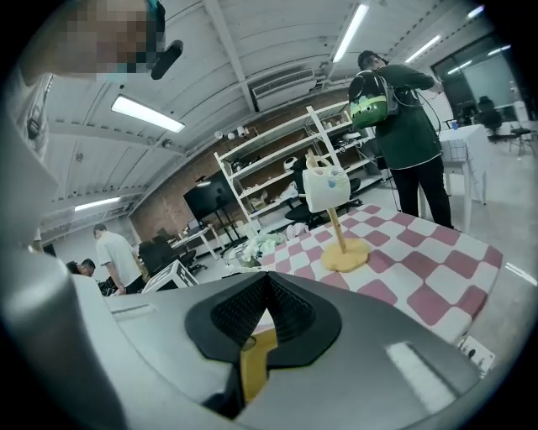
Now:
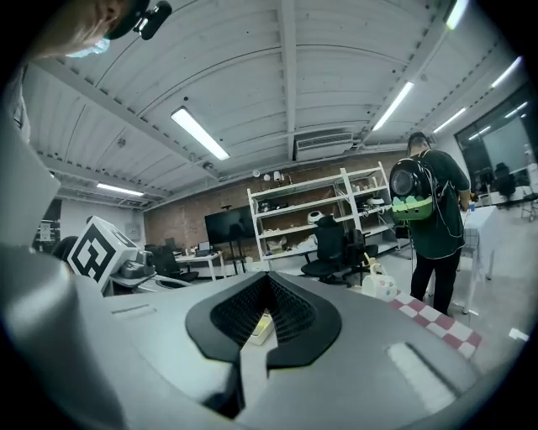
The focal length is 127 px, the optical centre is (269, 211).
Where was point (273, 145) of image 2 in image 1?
[229, 101]
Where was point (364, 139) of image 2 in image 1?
[329, 75]
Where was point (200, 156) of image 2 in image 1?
[158, 137]
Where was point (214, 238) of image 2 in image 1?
[200, 213]
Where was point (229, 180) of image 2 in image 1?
[197, 152]
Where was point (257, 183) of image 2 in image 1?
[224, 145]
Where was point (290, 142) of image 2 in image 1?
[246, 92]
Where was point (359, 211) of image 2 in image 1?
[335, 148]
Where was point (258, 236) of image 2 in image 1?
[238, 197]
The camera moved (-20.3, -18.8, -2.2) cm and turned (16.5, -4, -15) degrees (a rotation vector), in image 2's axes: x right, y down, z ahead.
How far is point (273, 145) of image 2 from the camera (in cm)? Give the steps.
In image 1: (229, 101)
Lens distortion: too large to triangulate
Estimated depth ≈ 260.5 cm
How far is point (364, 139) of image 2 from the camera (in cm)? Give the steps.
In image 1: (329, 75)
Lens distortion: too large to triangulate
Estimated depth ≈ 230.6 cm
